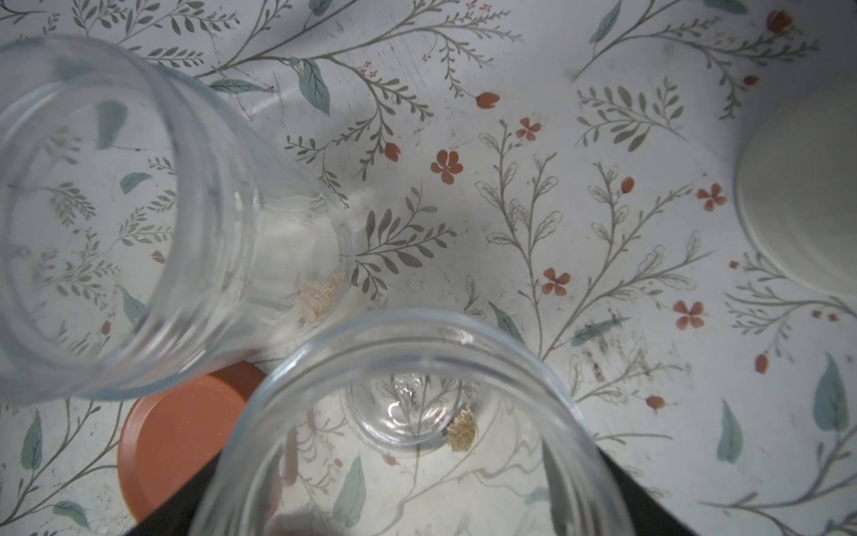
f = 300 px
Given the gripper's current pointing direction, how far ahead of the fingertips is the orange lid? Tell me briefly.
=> 1.6 inches ahead.
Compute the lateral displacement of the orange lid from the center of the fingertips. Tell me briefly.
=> Something like 4.8 inches left.
